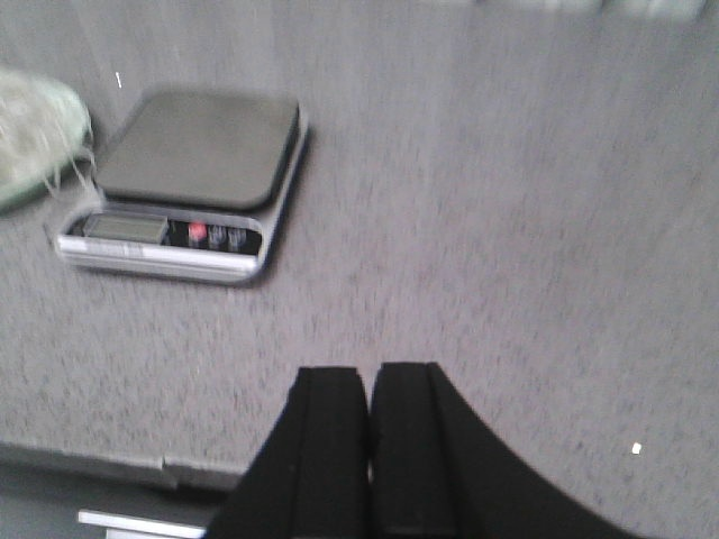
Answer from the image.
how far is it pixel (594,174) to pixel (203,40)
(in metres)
Straight-line distance, pixel (594,174) to pixel (203,40): 0.431 m.
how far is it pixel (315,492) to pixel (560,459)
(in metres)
Straight-line distance, pixel (315,492) to pixel (560,459): 0.286 m.
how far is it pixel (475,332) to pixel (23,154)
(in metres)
Straight-line distance, pixel (475,332) to pixel (23,154): 0.380 m.
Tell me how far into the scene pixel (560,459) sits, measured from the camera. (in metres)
From where the picture was taken, pixel (560,459) is about 0.317 m away.
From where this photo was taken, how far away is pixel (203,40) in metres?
Looking through the camera, pixel (203,40) is about 0.614 m away.
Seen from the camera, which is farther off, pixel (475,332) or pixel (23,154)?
Checking pixel (475,332) against pixel (23,154), the farther from the camera turns out to be pixel (23,154).
